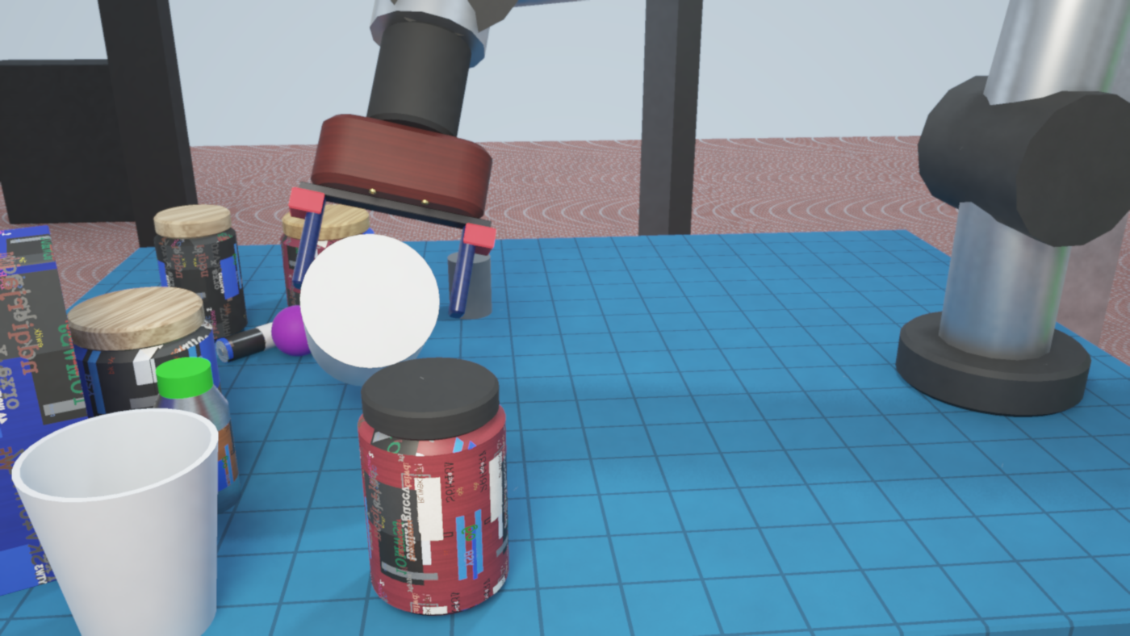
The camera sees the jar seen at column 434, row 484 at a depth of 432 millimeters.
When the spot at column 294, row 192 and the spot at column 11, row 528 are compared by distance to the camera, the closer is the spot at column 11, row 528.
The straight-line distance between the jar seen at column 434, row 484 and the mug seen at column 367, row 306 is 152 millimeters.
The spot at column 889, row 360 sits 770 millimeters from the camera.
